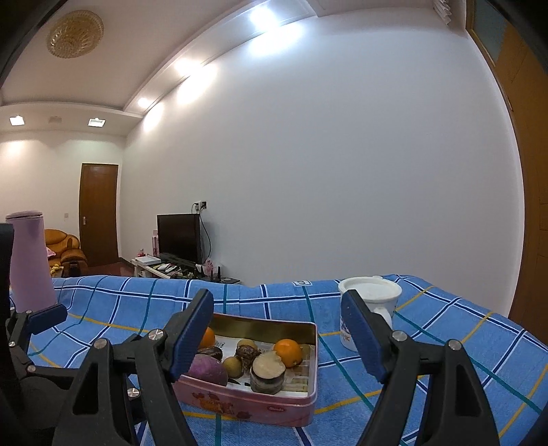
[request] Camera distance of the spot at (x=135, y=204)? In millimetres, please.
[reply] That's 2911 mm.
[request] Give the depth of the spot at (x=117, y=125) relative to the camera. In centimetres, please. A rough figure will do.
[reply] Approximately 283 cm.
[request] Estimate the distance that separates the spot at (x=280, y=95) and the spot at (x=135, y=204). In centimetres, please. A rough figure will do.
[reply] It comes to 290 cm.
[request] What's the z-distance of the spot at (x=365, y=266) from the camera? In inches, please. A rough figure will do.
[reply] Roughly 45 in from the viewpoint.
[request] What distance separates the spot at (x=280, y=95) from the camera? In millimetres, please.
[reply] That's 1366 mm.
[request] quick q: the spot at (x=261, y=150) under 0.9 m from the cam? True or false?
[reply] False.
